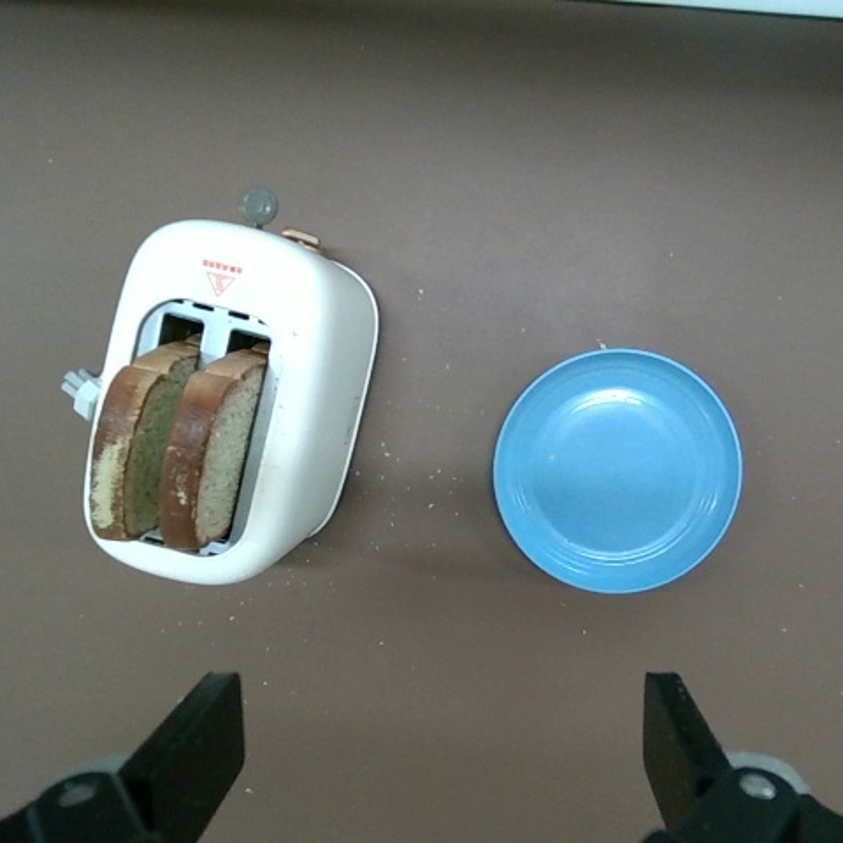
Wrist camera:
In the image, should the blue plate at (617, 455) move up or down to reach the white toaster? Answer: up
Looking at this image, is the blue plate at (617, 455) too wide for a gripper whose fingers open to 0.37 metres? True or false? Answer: false
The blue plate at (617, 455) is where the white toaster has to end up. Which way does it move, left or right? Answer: right
